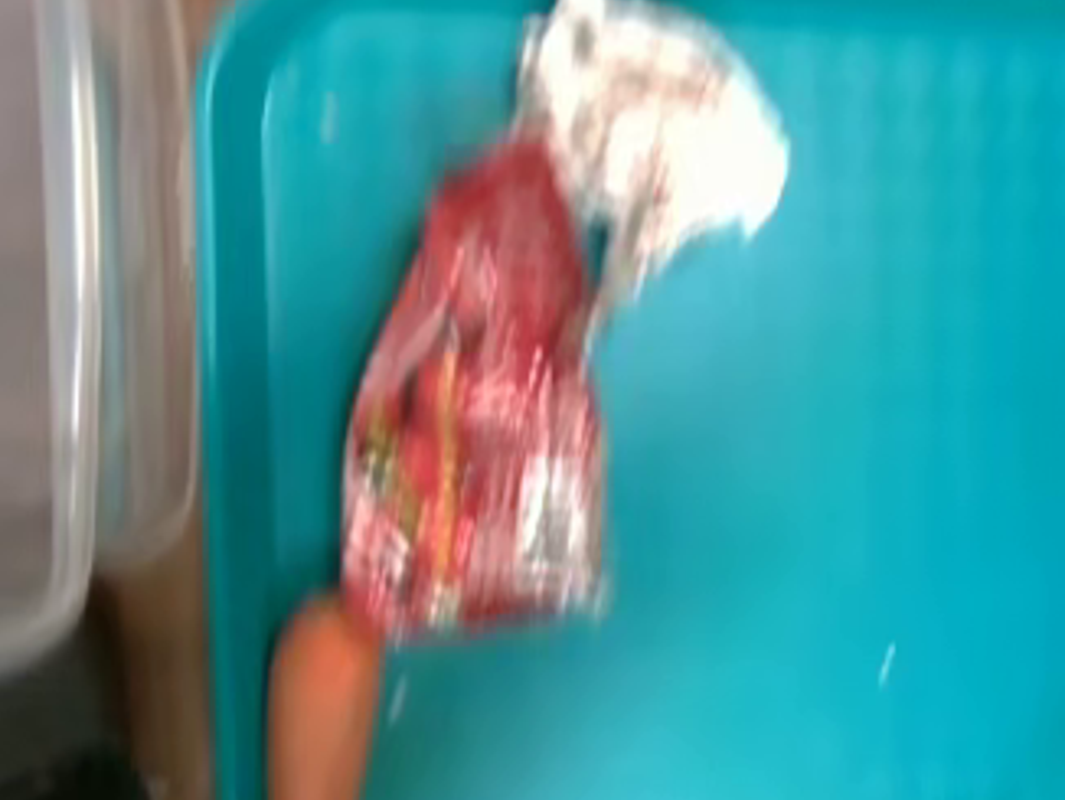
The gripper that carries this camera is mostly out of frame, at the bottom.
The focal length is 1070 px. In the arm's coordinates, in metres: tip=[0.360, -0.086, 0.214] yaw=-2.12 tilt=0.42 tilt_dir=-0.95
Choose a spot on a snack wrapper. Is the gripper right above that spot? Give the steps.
Snack wrapper: pixel (475, 429)
Where the gripper would land: (530, 489)
Error right in the image ≈ -0.015 m
Error up in the image ≈ 0.017 m
Image right, in the arm's axes = (cos(yaw), sin(yaw)) = (cos(-2.12), sin(-2.12)) = (-0.522, -0.853)
Image up, in the arm's axes = (-sin(yaw), cos(yaw)) = (0.853, -0.522)
Move = error right × image right + error up × image up = -0.015 × (-0.522, -0.853) + 0.017 × (0.853, -0.522) = (0.022, 0.004) m
Target = tip + move = (0.360, -0.086) + (0.022, 0.004) = (0.382, -0.082) m
Distance to move = √(0.022² + 0.004²) = 0.022 m
Lined up (within 0.02 m)? 0.022 ≥ 0.02, so no
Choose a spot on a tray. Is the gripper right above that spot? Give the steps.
Tray: pixel (772, 791)
Where the gripper would land: (530, 489)
Error right in the image ≈ 0.076 m
Error up in the image ≈ -0.100 m
Image right, in the arm's axes = (cos(yaw), sin(yaw)) = (cos(-2.12), sin(-2.12)) = (-0.522, -0.853)
Image up, in the arm's axes = (-sin(yaw), cos(yaw)) = (0.853, -0.522)
Move = error right × image right + error up × image up = 0.076 × (-0.522, -0.853) + (-0.100) × (0.853, -0.522) = (-0.125, -0.013) m
Target = tip + move = (0.360, -0.086) + (-0.125, -0.013) = (0.235, -0.099) m
Distance to move = √((-0.125)² + (-0.013)²) = 0.126 m
Lined up (within 0.02 m)? 0.126 ≥ 0.02, so no
